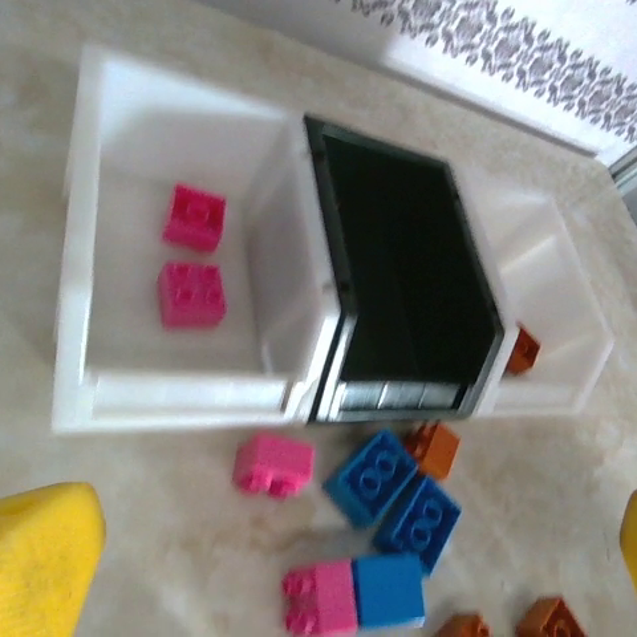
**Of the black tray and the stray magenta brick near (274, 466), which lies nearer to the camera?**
The stray magenta brick.

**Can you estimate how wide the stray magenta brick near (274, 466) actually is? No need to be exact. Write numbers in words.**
Forty-two millimetres.

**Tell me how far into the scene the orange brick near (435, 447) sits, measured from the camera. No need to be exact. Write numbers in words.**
Three hundred eighteen millimetres.

